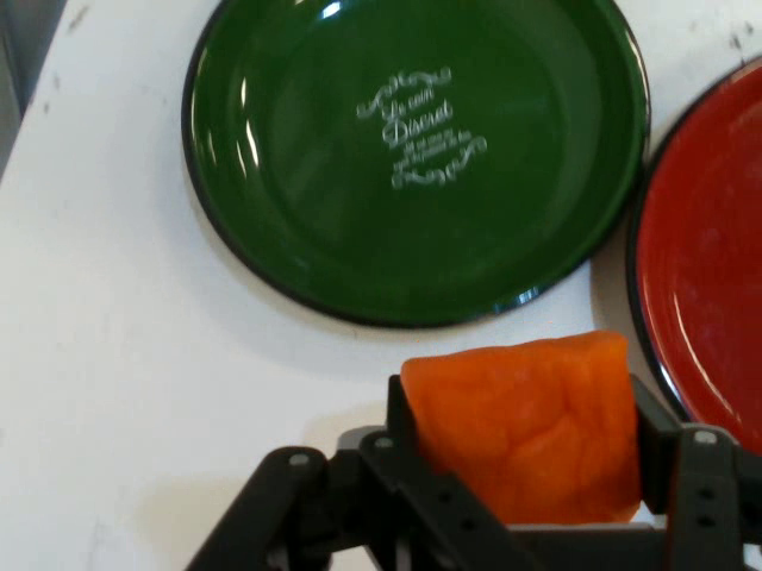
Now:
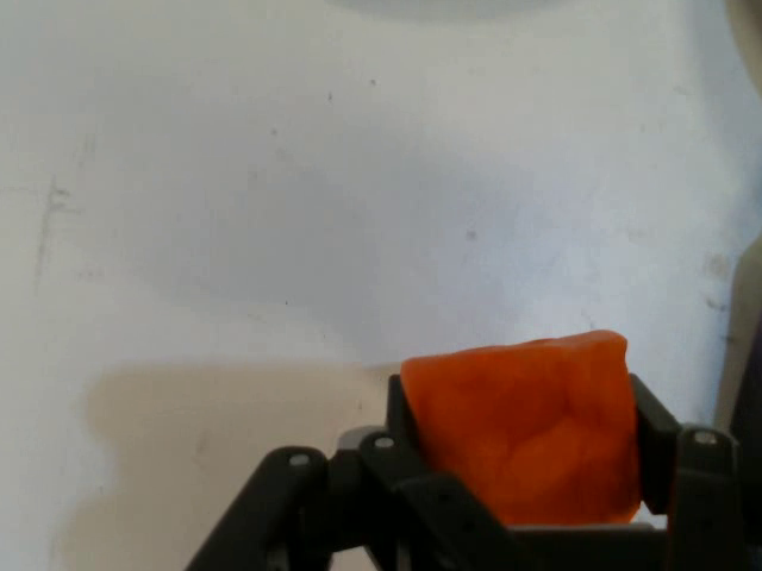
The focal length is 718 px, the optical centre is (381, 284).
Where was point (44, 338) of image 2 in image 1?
out of view
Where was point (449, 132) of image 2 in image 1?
hidden
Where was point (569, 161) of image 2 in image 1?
hidden
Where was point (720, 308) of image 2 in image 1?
out of view
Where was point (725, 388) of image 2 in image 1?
out of view
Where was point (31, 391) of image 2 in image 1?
out of view
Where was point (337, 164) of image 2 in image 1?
hidden
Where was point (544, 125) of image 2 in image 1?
hidden
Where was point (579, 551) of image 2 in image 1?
on the gripper
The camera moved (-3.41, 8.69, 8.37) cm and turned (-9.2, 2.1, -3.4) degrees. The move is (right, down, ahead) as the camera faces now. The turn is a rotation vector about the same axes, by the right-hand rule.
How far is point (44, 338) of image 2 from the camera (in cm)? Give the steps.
Same point in image 1: out of view, so can't triangulate
Depth ≈ 25.6 cm
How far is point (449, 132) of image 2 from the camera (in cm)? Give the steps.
Same point in image 1: hidden, so can't triangulate
Depth ≈ 26.2 cm
